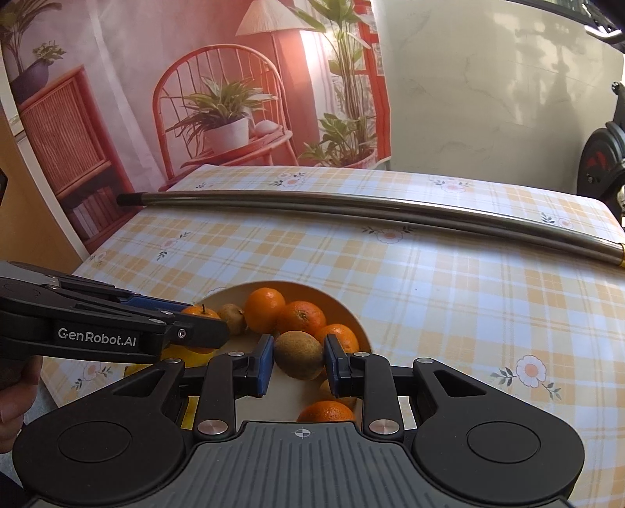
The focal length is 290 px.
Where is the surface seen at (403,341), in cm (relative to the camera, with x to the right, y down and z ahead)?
(8.7, 5.7, 22.9)

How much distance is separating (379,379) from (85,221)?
2.783ft

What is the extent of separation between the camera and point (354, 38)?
81.0cm

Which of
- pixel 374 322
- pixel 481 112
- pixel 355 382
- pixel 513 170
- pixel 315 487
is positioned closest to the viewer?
pixel 315 487

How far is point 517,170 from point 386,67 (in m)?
0.79

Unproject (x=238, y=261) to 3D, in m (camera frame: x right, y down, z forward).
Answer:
(-0.075, -0.014, 0.354)

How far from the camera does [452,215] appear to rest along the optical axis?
302 mm

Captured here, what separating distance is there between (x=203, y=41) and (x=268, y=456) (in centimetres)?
89.6

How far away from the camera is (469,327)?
0.22 metres

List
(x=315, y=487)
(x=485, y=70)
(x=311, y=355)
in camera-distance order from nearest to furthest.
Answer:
(x=315, y=487), (x=311, y=355), (x=485, y=70)

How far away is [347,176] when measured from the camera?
47.6 cm

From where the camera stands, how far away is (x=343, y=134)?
1011mm

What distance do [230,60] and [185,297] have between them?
0.72 meters

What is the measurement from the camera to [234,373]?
0.306ft

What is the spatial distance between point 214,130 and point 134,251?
0.49 m

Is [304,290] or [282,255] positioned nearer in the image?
[304,290]

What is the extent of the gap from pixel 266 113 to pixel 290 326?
0.80 metres

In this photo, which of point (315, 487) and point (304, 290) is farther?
point (304, 290)

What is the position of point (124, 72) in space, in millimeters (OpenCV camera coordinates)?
(-448, -514, 511)

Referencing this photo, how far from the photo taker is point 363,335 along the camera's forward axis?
0.690ft

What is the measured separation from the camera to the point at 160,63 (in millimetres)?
554

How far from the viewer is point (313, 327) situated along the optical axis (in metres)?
0.22

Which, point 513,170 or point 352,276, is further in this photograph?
point 513,170
